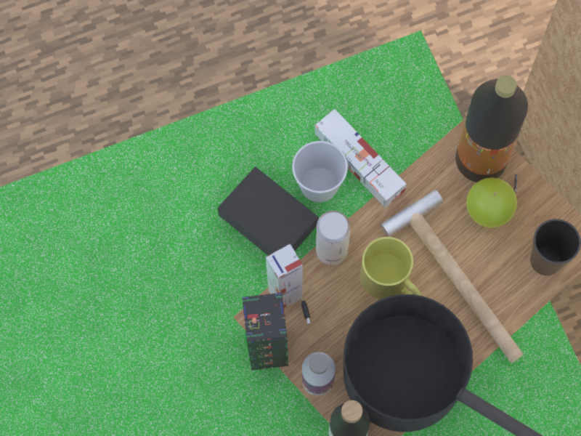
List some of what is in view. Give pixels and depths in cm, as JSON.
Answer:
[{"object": "hammer", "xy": [451, 267], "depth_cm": 229.5}, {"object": "mug", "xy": [387, 268], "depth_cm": 231.8}]

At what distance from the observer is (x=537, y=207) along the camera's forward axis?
235.3 cm

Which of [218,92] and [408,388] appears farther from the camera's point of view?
[218,92]

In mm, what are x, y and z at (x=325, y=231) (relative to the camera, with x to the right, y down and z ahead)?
(55, 21, 2202)

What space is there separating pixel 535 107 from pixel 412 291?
87.4 cm

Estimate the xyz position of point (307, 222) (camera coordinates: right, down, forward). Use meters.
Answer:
(0.028, 0.008, 2.305)

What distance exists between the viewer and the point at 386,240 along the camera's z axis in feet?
7.398

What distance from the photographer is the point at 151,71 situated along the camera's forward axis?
10.619ft

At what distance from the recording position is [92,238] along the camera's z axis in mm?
2344

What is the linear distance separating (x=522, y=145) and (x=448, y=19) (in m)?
0.355

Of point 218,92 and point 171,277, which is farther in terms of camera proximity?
point 218,92

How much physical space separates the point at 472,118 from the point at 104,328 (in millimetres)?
686

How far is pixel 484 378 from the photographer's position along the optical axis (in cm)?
226.4

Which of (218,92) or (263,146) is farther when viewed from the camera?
(218,92)

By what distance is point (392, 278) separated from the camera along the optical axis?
7.585ft

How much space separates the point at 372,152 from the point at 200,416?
1.713 feet

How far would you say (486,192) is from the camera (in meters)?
2.284

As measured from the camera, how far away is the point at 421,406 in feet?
7.363
